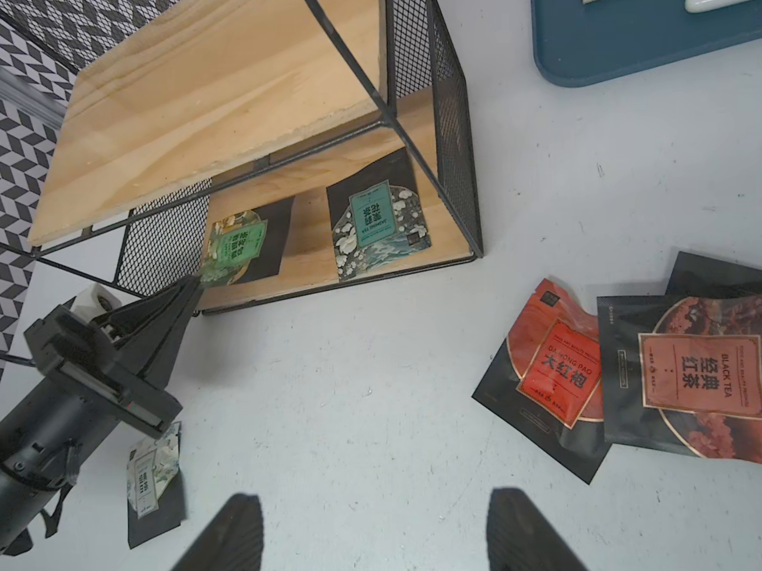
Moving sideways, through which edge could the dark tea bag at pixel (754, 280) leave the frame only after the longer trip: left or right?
left
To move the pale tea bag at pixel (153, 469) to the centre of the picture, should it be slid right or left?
right
